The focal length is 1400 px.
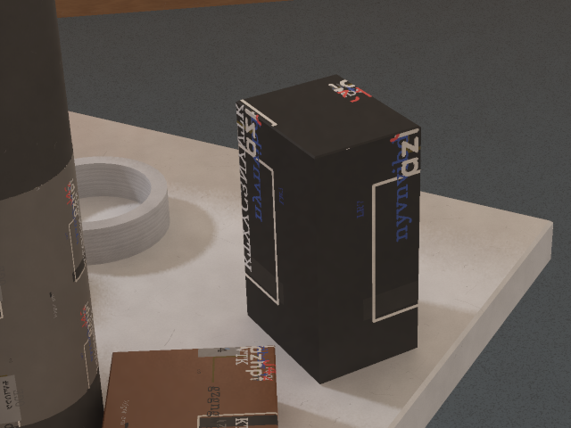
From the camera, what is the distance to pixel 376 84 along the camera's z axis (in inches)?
126.39

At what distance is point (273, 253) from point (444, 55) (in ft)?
8.791

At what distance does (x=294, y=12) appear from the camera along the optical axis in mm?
3625

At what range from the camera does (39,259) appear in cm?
59.8

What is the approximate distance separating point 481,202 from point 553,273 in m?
0.281

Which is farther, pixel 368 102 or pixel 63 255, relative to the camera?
pixel 368 102

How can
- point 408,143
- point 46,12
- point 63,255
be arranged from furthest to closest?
point 408,143 > point 63,255 > point 46,12

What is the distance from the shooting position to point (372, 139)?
2.187ft

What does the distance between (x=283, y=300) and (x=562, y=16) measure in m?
2.948

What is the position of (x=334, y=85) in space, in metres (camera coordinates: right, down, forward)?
(0.025, -0.067, 0.723)

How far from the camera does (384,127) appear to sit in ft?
2.221

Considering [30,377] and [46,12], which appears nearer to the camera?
[46,12]

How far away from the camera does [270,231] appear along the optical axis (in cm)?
71.7

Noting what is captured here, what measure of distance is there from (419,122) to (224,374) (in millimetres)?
2396

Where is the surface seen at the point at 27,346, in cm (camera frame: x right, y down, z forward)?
(-11.3, 5.8, 61.2)

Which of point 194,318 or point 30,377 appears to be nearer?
point 30,377

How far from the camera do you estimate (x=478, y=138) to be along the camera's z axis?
2.950 metres

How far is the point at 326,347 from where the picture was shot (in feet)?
2.321

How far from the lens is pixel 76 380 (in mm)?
641

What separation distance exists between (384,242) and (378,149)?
0.173ft

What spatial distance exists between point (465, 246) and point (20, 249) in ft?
1.072

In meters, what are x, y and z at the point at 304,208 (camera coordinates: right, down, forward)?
(0.009, -0.003, 0.675)

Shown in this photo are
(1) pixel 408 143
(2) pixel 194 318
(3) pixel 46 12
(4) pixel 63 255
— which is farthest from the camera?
(2) pixel 194 318
